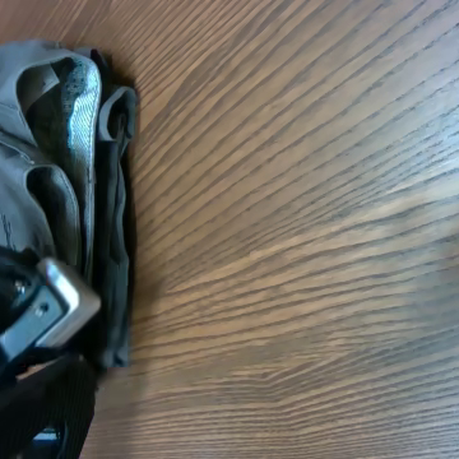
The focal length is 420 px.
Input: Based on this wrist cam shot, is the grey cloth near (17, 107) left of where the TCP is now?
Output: Yes
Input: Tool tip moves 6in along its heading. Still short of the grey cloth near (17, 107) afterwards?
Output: Yes
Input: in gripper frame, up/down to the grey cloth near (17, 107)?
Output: 1.3in up
